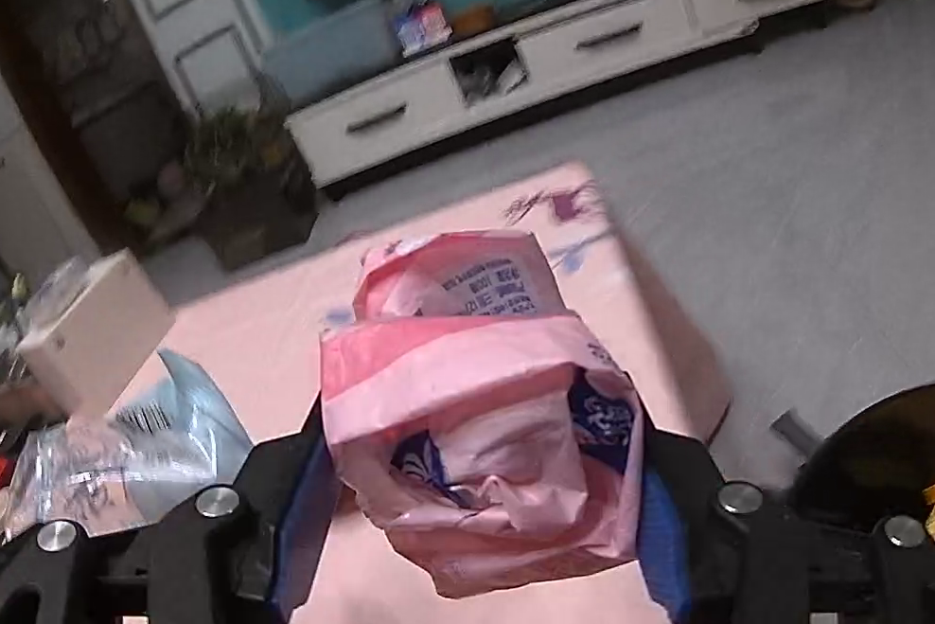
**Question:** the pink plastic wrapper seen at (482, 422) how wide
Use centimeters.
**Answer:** About 5.5 centimeters across.

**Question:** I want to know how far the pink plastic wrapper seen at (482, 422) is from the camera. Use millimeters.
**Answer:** It's about 97 millimeters away.

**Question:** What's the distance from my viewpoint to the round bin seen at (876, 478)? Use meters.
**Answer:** I'd say 0.250 meters.

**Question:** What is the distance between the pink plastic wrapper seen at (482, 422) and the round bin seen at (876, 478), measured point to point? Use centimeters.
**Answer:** I'd say 28.6 centimeters.

